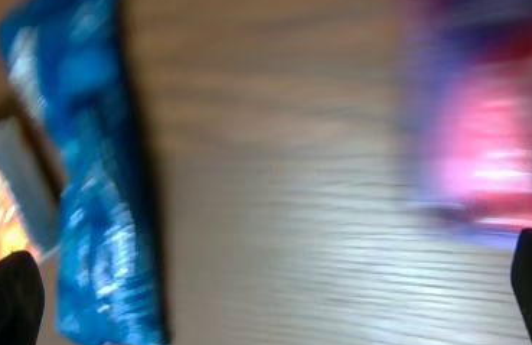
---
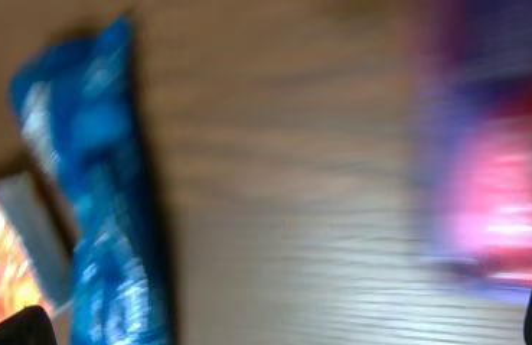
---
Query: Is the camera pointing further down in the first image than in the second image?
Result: yes
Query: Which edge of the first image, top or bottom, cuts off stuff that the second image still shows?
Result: top
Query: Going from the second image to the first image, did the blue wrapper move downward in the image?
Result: no
